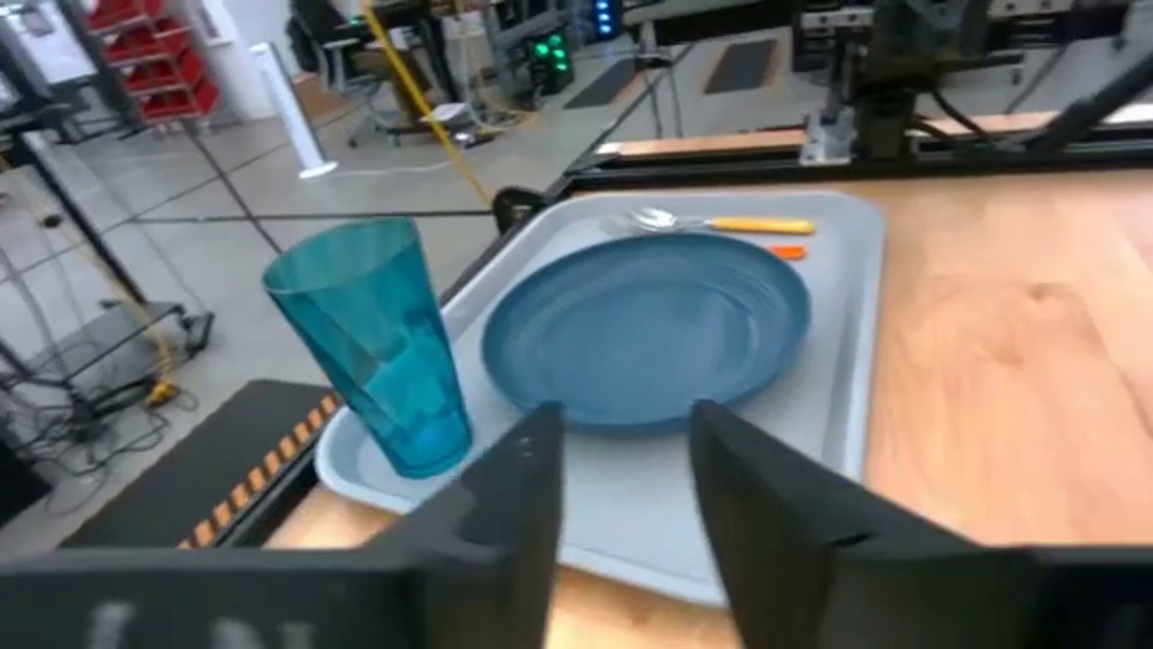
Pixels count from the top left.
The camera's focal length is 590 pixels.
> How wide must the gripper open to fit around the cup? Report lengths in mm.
about 75 millimeters
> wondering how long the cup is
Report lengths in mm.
about 166 millimeters
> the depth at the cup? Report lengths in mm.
about 344 millimeters
